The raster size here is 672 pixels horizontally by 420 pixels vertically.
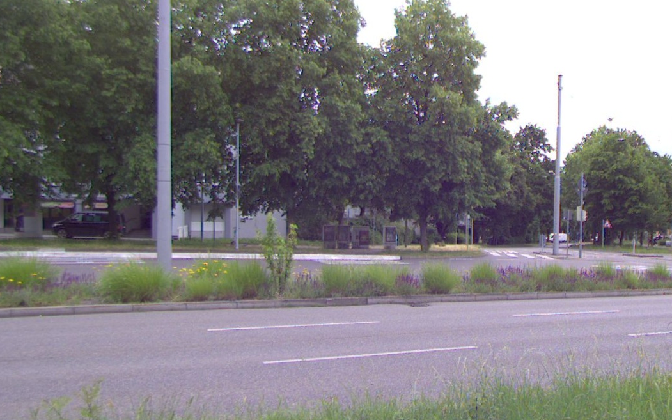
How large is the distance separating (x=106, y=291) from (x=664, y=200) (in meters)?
60.0

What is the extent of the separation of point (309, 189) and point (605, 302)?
71.9 ft

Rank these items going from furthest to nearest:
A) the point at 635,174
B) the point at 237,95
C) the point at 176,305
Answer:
the point at 635,174
the point at 237,95
the point at 176,305

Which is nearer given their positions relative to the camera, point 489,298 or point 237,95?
point 489,298

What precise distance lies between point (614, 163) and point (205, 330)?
60752 mm

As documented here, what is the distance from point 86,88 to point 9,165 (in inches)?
189

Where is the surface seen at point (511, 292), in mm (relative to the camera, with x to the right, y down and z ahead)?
(4677, 2107, 16236)

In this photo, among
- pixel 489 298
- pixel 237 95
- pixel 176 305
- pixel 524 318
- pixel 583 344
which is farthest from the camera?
pixel 237 95

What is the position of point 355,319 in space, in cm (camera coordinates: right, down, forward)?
(35, 186, 1108)

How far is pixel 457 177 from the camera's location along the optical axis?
35.8 m

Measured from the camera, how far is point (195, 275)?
13753 millimetres

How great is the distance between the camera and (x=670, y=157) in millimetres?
63105

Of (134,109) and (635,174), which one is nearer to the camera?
(134,109)

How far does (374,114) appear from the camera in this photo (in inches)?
1329

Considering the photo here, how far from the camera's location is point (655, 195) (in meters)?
57.8

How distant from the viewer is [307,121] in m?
30.9

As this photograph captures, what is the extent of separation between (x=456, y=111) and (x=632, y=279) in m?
15.6

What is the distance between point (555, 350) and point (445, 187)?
28750mm

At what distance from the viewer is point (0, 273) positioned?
1333 centimetres

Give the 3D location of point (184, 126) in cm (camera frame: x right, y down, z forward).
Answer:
(-730, -393, 3267)

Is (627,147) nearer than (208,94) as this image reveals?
No

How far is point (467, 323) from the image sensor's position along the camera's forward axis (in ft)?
34.8

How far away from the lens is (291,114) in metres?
34.7
